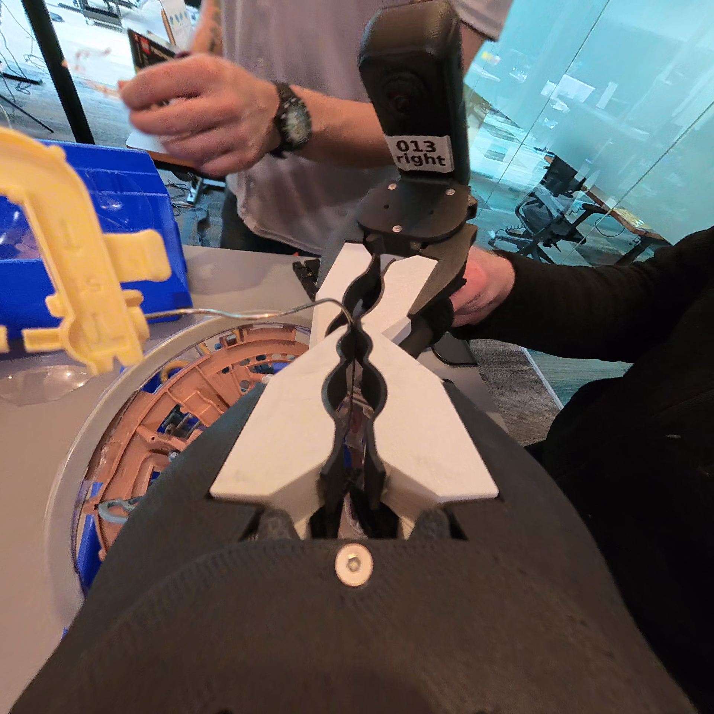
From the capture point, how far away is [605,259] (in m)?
3.286

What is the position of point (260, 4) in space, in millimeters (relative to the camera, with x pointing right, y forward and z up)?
(-111, 346, 407)

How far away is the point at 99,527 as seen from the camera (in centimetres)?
13.0

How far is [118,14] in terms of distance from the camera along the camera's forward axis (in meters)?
3.813

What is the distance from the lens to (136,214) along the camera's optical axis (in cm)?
41.6

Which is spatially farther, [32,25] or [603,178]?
[603,178]

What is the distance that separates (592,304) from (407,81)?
0.964 feet

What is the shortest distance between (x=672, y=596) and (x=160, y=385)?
0.382 m

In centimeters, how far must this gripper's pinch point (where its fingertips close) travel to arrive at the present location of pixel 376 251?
7.3

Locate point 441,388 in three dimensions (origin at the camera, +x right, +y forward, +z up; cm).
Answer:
(2.6, 9.3, -1.0)

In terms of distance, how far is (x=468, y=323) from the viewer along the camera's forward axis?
283mm

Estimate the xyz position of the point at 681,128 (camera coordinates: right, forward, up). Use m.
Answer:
(1.838, 1.695, 1.291)

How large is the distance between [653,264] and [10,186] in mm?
500

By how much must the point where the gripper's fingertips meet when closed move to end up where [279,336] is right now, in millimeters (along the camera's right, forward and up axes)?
(-49, 38, -3)

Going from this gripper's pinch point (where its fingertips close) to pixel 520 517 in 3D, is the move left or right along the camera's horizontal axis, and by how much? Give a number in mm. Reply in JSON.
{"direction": "right", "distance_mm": 32}

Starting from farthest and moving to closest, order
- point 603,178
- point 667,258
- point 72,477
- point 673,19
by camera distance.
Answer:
point 603,178 → point 673,19 → point 667,258 → point 72,477

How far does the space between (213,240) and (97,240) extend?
216.6 cm

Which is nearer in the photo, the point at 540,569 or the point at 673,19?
the point at 540,569

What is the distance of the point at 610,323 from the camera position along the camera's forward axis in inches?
12.74

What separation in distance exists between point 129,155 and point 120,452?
0.418 metres

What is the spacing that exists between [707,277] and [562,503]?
39.2cm

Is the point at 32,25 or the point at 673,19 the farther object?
the point at 673,19

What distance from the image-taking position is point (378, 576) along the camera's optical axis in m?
0.048

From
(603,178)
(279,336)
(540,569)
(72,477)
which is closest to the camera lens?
(540,569)

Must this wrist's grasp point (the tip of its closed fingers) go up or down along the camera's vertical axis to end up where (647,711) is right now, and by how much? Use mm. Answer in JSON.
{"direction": "down", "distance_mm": 59}

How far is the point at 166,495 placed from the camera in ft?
0.208

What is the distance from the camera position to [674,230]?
1820 mm
